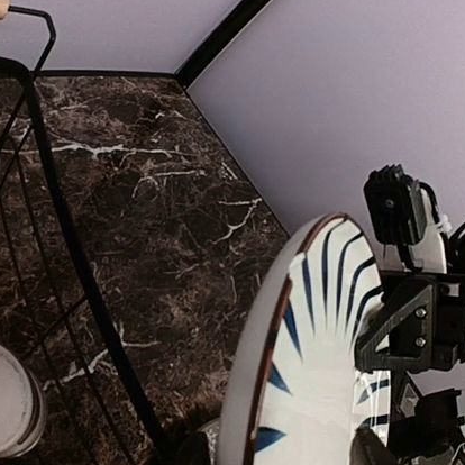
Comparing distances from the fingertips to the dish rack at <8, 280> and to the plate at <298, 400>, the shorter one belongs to the plate.
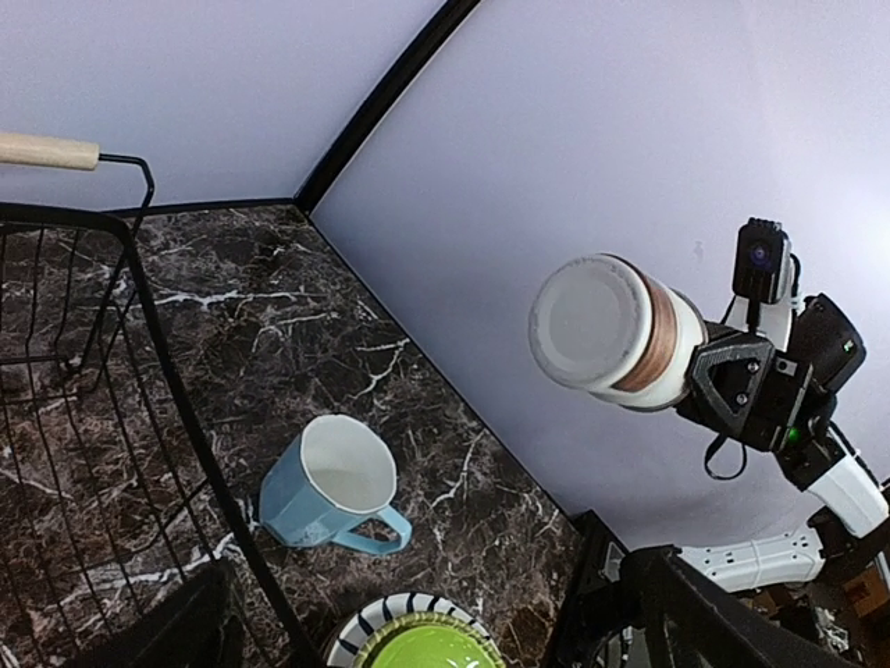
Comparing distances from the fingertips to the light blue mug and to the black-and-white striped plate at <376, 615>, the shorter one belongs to the light blue mug.
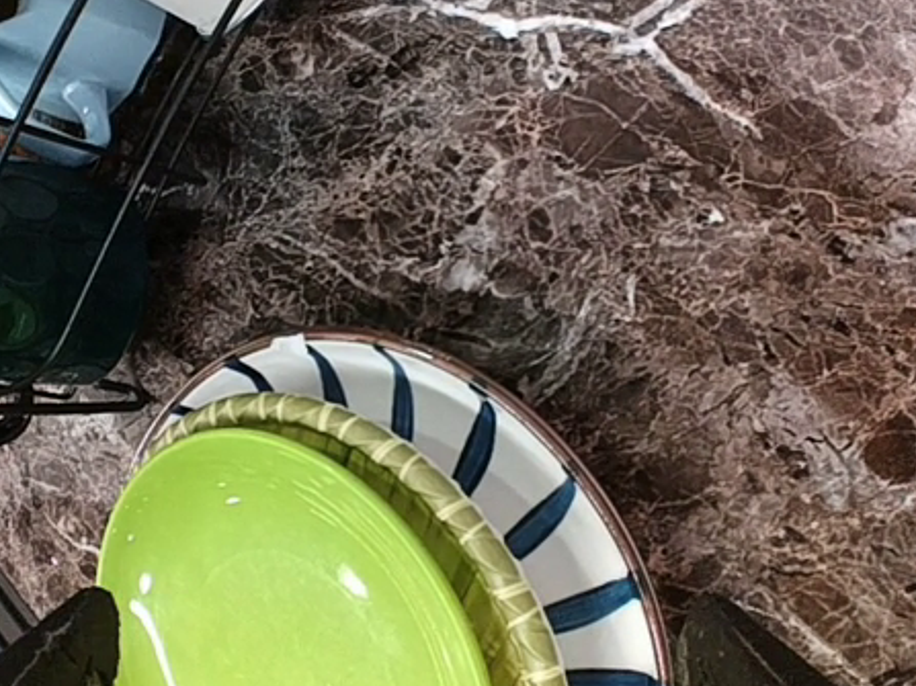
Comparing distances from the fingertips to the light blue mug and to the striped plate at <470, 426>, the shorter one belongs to the striped plate.
